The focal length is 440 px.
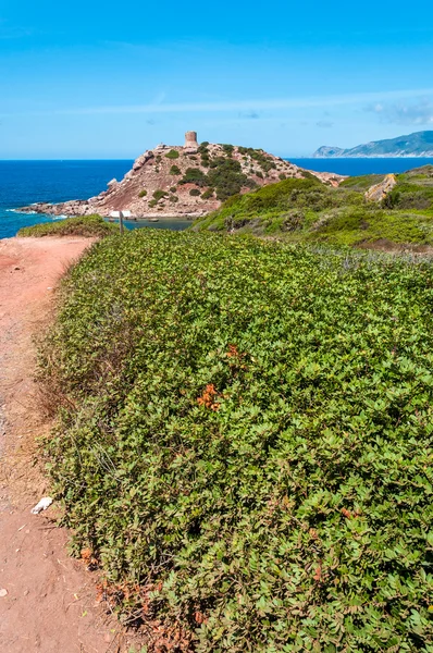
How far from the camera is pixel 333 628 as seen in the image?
2574mm

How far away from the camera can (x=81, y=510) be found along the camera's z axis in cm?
448

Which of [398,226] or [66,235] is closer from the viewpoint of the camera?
[398,226]

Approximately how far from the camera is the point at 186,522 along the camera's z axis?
11.7 feet

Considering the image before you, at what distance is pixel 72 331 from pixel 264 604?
529 centimetres

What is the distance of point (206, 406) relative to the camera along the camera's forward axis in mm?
4328

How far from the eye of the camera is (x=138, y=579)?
147 inches

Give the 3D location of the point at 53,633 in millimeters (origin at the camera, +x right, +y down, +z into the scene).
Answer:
(-1386, 2620, 3791)

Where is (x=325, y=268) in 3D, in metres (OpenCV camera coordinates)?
(2.01, -1.07, 8.19)

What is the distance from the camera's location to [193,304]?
6.26 m

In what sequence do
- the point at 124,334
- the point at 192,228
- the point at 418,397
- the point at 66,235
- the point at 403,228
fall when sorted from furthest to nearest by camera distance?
the point at 192,228, the point at 66,235, the point at 403,228, the point at 124,334, the point at 418,397

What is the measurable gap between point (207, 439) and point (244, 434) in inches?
16.8

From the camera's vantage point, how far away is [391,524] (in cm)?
274

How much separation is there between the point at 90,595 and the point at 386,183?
2837 centimetres

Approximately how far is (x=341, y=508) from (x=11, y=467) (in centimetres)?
450

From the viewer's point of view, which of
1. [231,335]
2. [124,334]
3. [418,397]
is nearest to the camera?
[418,397]

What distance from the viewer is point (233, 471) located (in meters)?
3.56

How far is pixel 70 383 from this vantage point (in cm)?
628

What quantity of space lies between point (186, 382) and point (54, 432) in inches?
85.4

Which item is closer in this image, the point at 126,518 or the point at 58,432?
the point at 126,518

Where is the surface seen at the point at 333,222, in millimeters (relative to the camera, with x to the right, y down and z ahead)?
(5268, -4680, 20031)

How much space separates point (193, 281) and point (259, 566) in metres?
4.78

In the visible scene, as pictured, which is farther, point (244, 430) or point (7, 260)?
point (7, 260)
